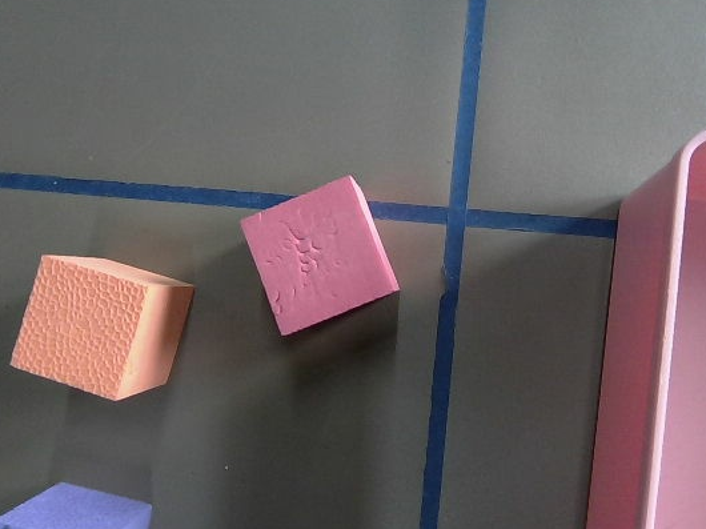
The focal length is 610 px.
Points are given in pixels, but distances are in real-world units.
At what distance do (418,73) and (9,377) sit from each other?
308 mm

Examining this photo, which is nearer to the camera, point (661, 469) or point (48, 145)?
point (661, 469)

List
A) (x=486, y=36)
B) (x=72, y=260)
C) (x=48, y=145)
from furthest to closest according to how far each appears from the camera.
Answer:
(x=48, y=145)
(x=486, y=36)
(x=72, y=260)

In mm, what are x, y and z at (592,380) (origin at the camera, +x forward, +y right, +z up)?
(340, 132, -64)

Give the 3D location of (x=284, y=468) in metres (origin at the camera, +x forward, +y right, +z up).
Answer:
(0.357, -0.040, -0.118)

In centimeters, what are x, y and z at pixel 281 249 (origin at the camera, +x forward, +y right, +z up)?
(30.3, -3.5, 0.7)

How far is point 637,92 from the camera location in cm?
34.1

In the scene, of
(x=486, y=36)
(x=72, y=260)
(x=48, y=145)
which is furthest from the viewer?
(x=48, y=145)

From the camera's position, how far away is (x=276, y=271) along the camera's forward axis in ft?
0.993

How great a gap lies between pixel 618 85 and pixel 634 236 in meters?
0.097

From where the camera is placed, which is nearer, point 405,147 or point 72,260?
point 72,260

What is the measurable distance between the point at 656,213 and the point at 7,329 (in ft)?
1.208

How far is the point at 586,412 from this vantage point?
340 millimetres

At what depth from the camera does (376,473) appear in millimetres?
351

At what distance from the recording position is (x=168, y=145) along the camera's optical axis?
371 mm

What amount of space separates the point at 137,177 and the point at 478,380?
23.5cm

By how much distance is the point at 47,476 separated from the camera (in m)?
0.373

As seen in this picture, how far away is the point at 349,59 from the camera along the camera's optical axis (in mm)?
360

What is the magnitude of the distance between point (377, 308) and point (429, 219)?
0.059 meters

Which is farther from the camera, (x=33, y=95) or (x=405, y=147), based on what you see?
(x=33, y=95)

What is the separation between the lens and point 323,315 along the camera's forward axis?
300 millimetres

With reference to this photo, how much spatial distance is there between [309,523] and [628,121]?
0.951 ft

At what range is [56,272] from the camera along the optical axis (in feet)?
1.028
